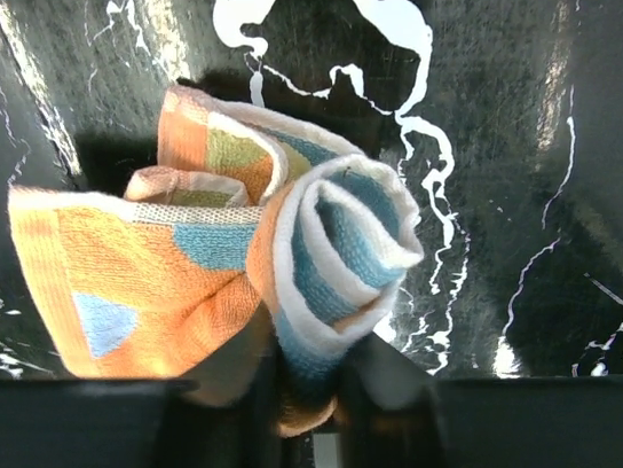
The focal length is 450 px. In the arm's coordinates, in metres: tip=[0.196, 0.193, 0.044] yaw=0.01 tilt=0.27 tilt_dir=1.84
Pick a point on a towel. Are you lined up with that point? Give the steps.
Towel: pixel (294, 190)
Going straight down, the gripper lands at: (308, 303)
Error right in the image ≈ -0.002 m
Error up in the image ≈ 0.049 m
Image right, in the arm's axes = (cos(yaw), sin(yaw)) = (cos(0.01), sin(0.01)) = (1.000, 0.010)
Image up, in the arm's axes = (-sin(yaw), cos(yaw)) = (-0.010, 1.000)
Move = error right × image right + error up × image up = -0.002 × (1.000, 0.010) + 0.049 × (-0.010, 1.000) = (-0.002, 0.049) m
New position = tip + move = (0.196, 0.193) + (-0.002, 0.049) = (0.194, 0.242) m
Length of the move = √((-0.002)² + 0.049²) = 0.049 m
Lined up (within 0.02 m)? 0.049 ≥ 0.02, so no
